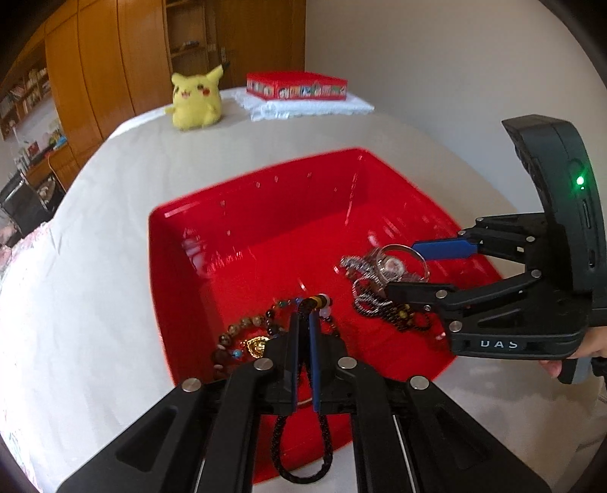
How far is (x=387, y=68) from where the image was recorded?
1.020 meters

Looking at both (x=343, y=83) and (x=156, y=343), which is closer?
(x=156, y=343)

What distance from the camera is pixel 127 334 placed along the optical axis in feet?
0.565

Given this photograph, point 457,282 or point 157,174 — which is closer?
point 457,282

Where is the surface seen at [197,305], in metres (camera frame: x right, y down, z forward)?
(-0.098, 0.044, 0.195)

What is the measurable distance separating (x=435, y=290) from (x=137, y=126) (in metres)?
0.919

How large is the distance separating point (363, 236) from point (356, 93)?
1.718 meters

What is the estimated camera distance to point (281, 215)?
264 millimetres

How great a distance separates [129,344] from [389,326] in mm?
247

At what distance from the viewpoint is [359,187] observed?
0.284 metres

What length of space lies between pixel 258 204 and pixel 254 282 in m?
0.085

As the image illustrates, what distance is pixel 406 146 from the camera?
0.424m

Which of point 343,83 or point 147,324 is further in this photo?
point 343,83

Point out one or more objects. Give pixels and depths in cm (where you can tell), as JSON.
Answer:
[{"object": "red box", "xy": [296, 86], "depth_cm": 48.8}, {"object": "red plastic bin", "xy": [266, 212], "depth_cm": 25.5}, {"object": "silver watch", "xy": [391, 266], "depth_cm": 21.4}, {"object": "beaded bracelet", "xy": [243, 326]}, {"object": "yellow Pikachu plush", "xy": [195, 101], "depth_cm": 39.1}, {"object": "black braided cord bracelet", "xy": [300, 448]}]

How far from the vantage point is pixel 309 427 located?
0.463ft

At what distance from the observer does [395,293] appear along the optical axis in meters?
0.154

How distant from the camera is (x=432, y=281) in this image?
8.64 inches

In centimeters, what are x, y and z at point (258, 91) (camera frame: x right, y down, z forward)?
(-13.2, -48.4, 54.1)
